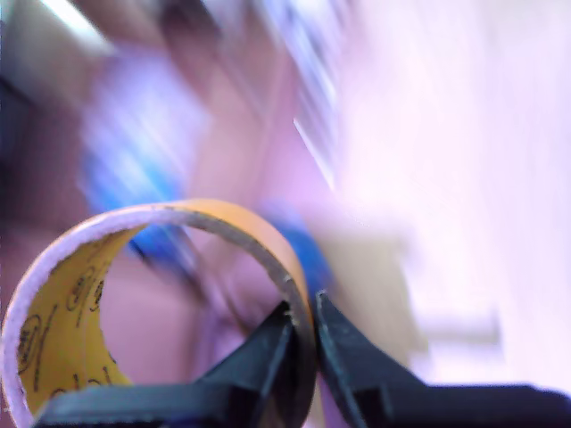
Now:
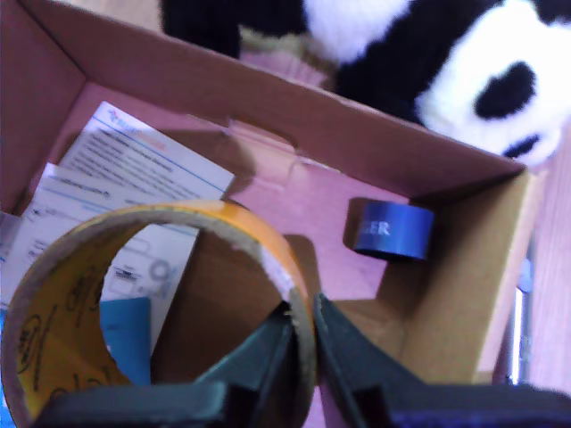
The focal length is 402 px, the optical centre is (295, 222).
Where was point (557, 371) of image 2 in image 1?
[368, 147]
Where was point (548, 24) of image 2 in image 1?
out of view
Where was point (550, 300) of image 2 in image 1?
[363, 114]
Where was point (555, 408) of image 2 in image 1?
on the gripper
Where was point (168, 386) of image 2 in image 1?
on the gripper
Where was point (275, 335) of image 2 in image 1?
on the gripper
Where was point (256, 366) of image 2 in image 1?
on the gripper
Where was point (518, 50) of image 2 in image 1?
out of view
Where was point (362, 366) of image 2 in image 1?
on the gripper
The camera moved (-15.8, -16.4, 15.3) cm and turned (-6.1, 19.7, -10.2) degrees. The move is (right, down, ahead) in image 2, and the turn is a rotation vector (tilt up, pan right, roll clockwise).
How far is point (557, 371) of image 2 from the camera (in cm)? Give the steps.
Same point in image 1: (368, 147)
Lens distortion: small
Corrected for the turn = (368, 147) rotated by (6.1, -19.7, 10.2) degrees = (245, 104)
Disparity in x = 245 − 557 = -312 px
Pixels from centre = 245 − 295 = -50 px
Depth = (focal length × move right − pixels from centre × move ahead) ÷ disparity = (402 × (-15.8) − (-50) × 15.3) ÷ (-312) = (-6351.6 − (-765)) ÷ (-312) = -5586.6 ÷ (-312) = 17.9 cm
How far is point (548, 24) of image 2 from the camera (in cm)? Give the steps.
Same point in image 1: out of view, so can't triangulate
Depth ≈ 15.4 cm
